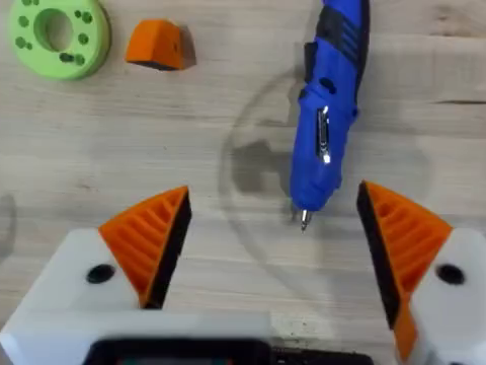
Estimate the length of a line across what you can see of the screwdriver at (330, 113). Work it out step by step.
Real size ≈ 5.1 cm
Edges: (298, 109), (355, 117)
Size in pixels = √((355 − 298)² + (117 − 109)²) = 58 px
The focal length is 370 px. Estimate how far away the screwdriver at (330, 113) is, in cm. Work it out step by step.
Distance = focal length × real size ÷ size in pixels = 370 × 5.1 ÷ 58 = 32.5 cm
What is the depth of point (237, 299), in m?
0.406
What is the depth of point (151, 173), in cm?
38.3
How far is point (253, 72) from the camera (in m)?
0.357
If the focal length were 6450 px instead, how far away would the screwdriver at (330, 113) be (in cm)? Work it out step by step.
Distance = focal length × real size ÷ size in pixels = 6450 × 5.1 ÷ 58 = 567.2 cm
